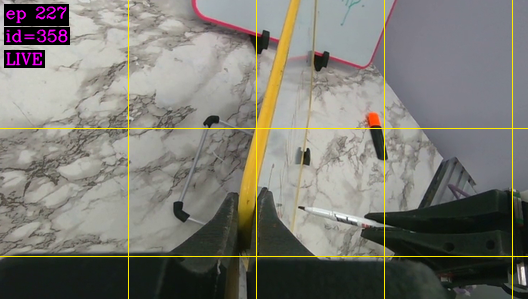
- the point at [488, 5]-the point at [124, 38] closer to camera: The point at [124, 38]
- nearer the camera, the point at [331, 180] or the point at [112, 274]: The point at [112, 274]
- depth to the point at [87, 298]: 31 mm
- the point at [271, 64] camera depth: 566 mm
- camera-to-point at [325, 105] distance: 607 mm
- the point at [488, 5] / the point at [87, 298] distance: 840 mm
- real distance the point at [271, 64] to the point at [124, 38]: 249 mm
